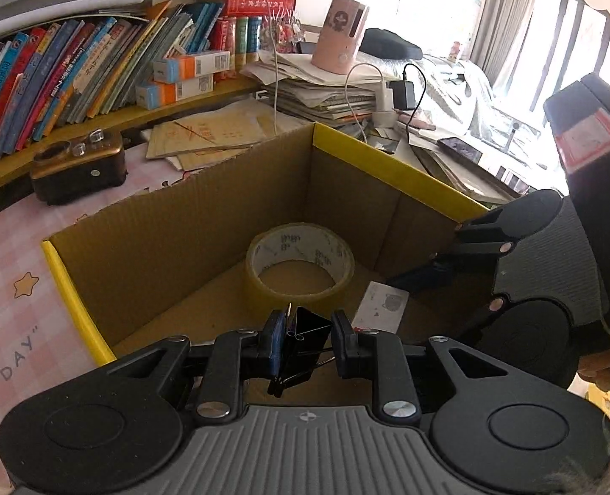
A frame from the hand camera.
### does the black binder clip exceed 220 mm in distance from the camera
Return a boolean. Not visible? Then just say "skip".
False

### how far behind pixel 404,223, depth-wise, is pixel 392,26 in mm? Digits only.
1049

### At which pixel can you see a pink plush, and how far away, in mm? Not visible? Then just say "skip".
skip

